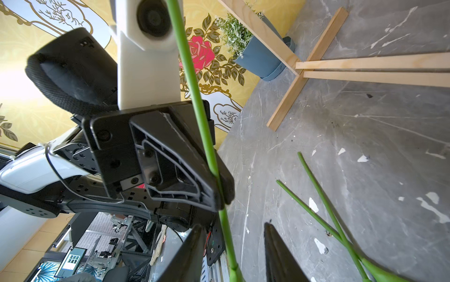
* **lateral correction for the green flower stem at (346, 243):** right by 5.1 inches
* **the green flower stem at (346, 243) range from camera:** 7.0 inches
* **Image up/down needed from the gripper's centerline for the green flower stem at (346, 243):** down
